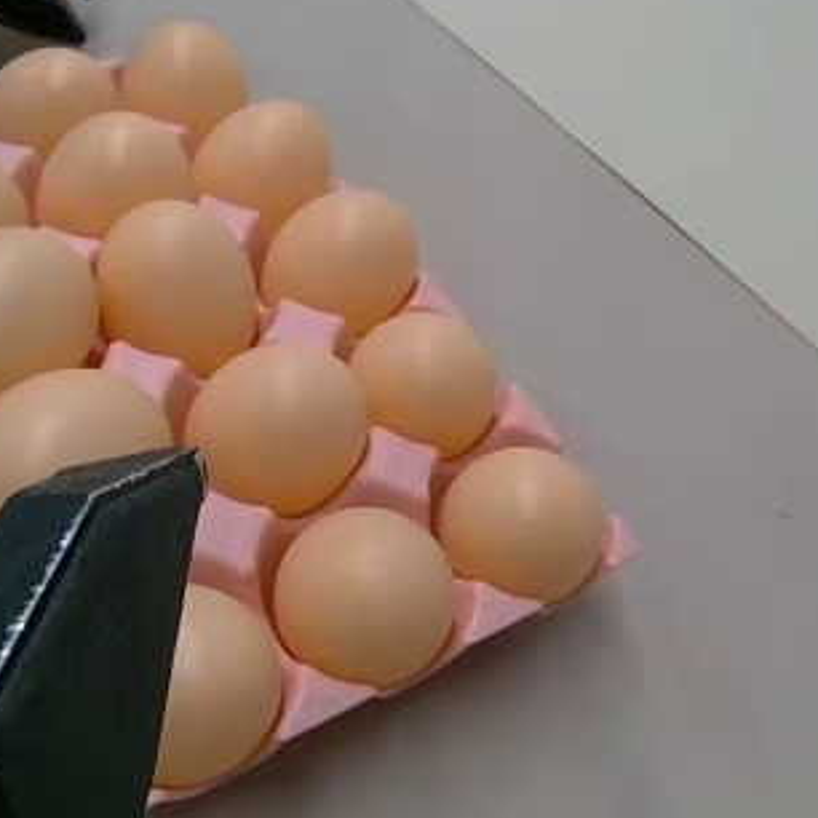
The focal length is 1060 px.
In reality, the egg at <362, 594> is 3.7cm wide.
